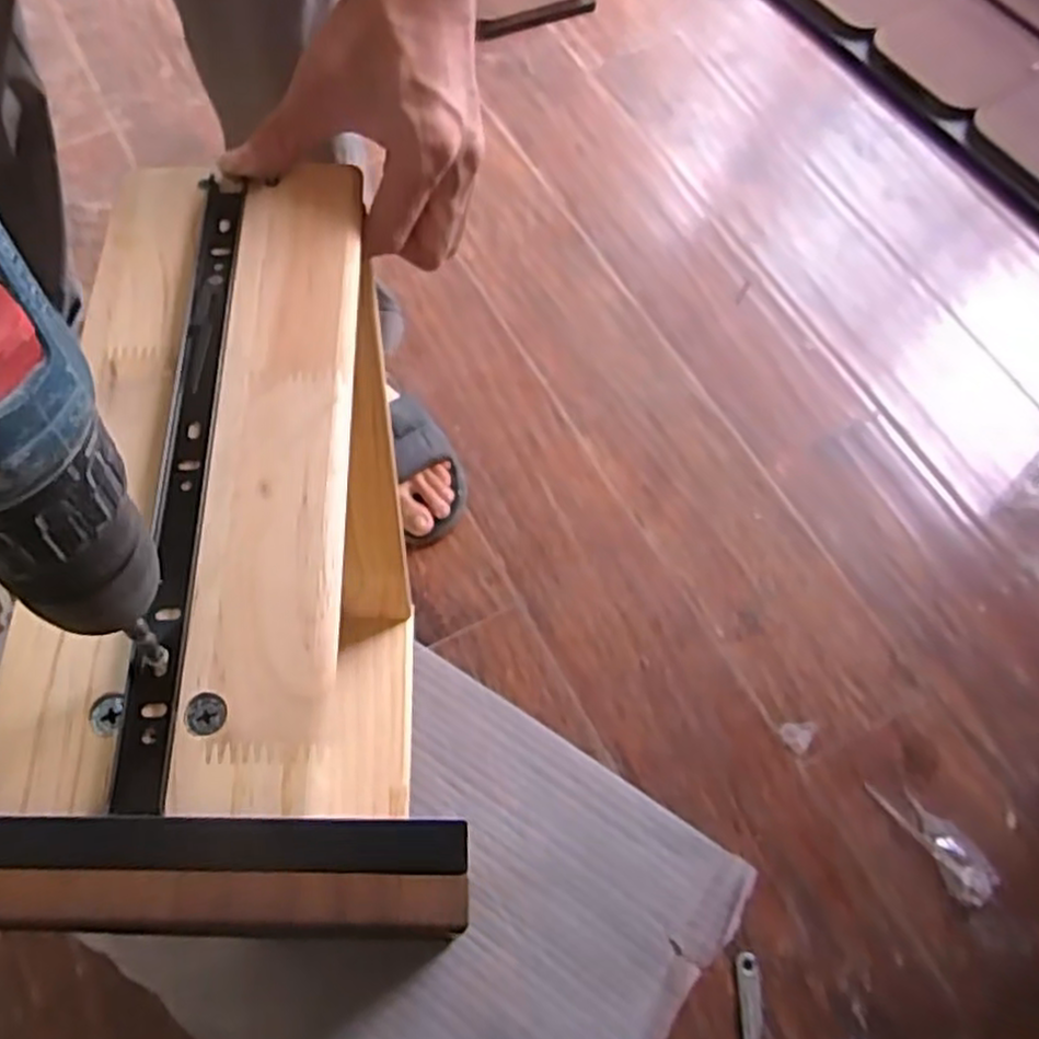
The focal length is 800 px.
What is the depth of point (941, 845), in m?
0.75
